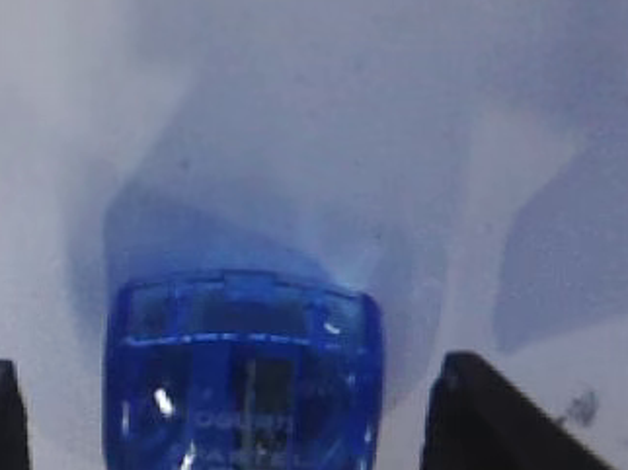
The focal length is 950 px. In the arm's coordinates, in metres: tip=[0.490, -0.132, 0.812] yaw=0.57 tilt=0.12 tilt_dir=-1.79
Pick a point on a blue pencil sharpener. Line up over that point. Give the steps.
Blue pencil sharpener: pixel (242, 418)
Where the gripper would land: (219, 375)
Gap right in the picture: about 0.003 m
Gap up in the picture: about -0.005 m
Picture right, in the arm's axes = (cos(yaw), sin(yaw)) = (cos(0.57), sin(0.57)) = (0.842, 0.540)
Picture up, in the arm's axes = (-sin(yaw), cos(yaw)) = (-0.540, 0.842)
Move = gap right * picture right + gap up * picture up = 0.003 * (0.842, 0.540) + (-0.005) * (-0.540, 0.842) = (0.005, -0.003) m
Target = tip + move = (0.490, -0.132) + (0.005, -0.003) = (0.495, -0.135) m
Length of the move = sqrt(0.005^2 + (-0.003)^2) = 0.006 m
Already lined up (within 0.02 m)? 0.006 < 0.02, so yes
